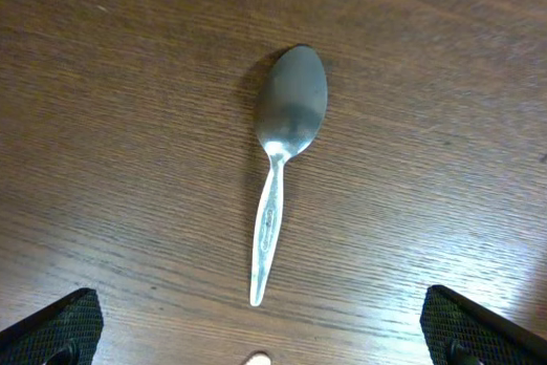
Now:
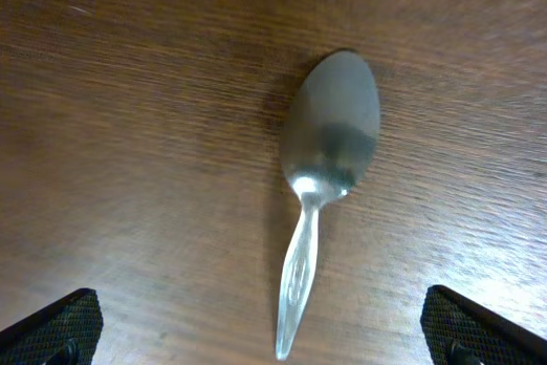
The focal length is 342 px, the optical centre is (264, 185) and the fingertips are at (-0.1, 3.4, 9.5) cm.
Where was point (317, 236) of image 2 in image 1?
[282, 187]
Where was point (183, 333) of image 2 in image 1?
[171, 285]
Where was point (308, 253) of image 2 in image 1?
[276, 203]
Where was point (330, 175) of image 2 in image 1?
[292, 137]
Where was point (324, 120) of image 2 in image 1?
[286, 96]
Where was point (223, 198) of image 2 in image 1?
[209, 161]
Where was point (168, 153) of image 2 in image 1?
[166, 123]
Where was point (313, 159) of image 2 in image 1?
[280, 125]
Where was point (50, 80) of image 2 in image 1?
[72, 62]
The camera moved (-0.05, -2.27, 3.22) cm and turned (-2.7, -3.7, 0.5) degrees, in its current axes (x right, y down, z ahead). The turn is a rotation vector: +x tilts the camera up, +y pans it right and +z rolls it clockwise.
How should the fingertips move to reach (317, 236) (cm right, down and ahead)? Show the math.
Same point in image 1: (282, 187)
Lens distortion: small
Corrected for the turn = (282, 187) rotated by (2.7, 3.7, -0.5) degrees = (304, 171)
Disparity in y = 171 - 236 = -65 px
Pixels from centre = 171 - 185 = -14 px
Depth = (focal length * move down - pixels from centre * move ahead) / disparity = (342 * (-2.27) - (-14) * 3.22) / (-65) = (-776.34 - (-45.08)) / (-65) = -731.26 / (-65) = 11.3 cm
Right of the camera = (x - centre x) * depth / focal length = (317 - 264) * 11.3 / 342 = 1.8 cm
Down from the camera = (y - centre y) * depth / focal length = (236 - 185) * 11.3 / 342 = 1.7 cm
From the fingertips = (right, down, depth) - fingertips = (1.8, 1.7, 11.3) - (-0.1, 3.4, 9.5) = (1.9, -1.7, 1.8) cm
Between the fingers? no
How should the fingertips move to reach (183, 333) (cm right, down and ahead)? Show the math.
Same point in image 1: (171, 285)
Lens distortion: small
Corrected for the turn = (171, 285) rotated by (2.7, 3.7, -0.5) degrees = (196, 267)
Disparity in y = 267 - 333 = -66 px
Pixels from centre = 267 - 185 = 82 px
Depth = (focal length * move down - pixels from centre * move ahead) / disparity = (342 * (-2.27) - 82 * 3.22) / (-66) = (-776.34 - 264.04) / (-66) = -1040.38 / (-66) = 15.8 cm
Right of the camera = (x - centre x) * depth / focal length = (183 - 264) * 15.8 / 342 = -3.7 cm
Down from the camera = (y - centre y) * depth / focal length = (333 - 185) * 15.8 / 342 = 6.8 cm
From the fingertips = (right, down, depth) - fingertips = (-3.7, 6.8, 15.8) - (-0.1, 3.4, 9.5) = (-3.6, 3.4, 6.3) cm
Between the fingers? no
